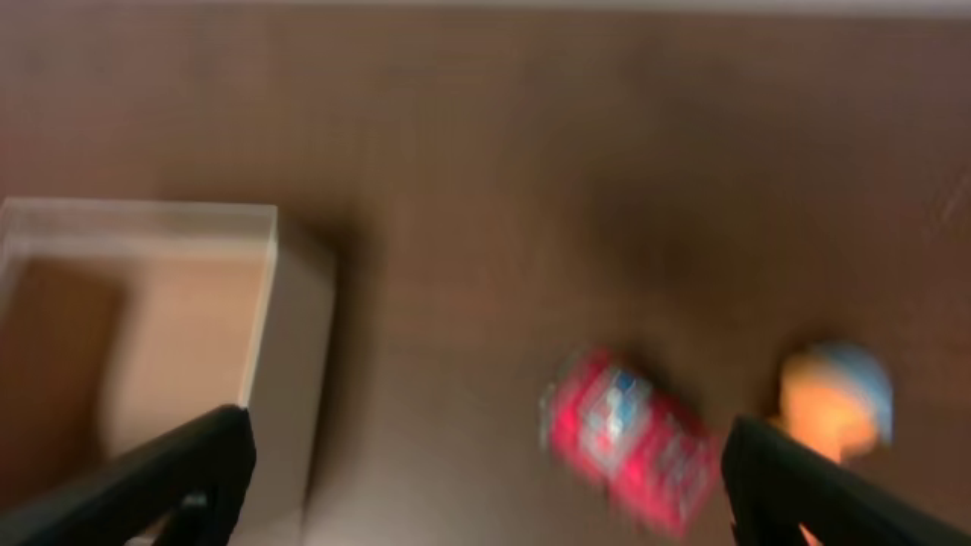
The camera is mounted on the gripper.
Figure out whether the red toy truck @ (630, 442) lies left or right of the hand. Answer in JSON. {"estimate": "right"}
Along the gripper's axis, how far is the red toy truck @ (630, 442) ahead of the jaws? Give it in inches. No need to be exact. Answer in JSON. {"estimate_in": 6}
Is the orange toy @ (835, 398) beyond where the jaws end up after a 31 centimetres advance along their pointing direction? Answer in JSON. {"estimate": false}
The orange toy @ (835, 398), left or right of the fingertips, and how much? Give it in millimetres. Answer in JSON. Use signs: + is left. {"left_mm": -207}
